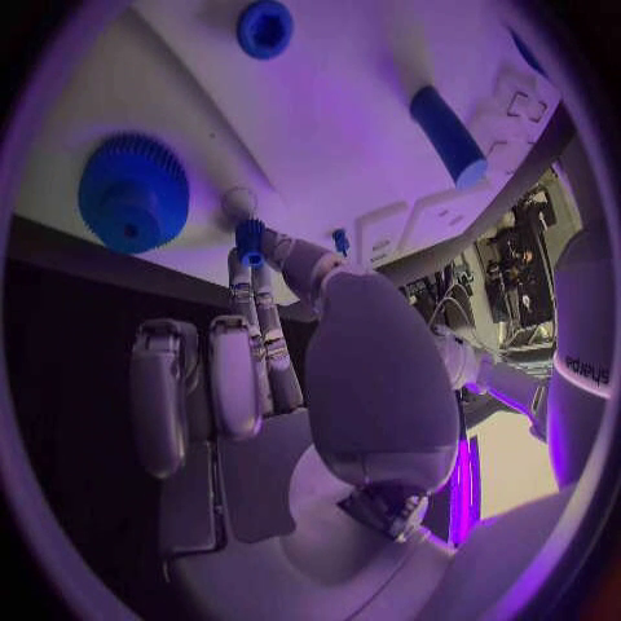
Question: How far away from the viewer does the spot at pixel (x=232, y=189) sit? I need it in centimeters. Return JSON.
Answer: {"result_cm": 8.7}

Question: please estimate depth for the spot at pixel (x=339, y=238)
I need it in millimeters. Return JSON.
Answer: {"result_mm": 160}

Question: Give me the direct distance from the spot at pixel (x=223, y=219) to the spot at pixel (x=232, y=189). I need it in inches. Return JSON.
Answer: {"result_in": 0.9}

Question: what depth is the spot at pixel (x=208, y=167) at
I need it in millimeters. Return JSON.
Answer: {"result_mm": 68}

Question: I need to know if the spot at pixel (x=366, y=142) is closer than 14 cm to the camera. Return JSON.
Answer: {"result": true}

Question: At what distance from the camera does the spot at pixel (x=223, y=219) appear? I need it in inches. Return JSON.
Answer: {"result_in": 4.1}

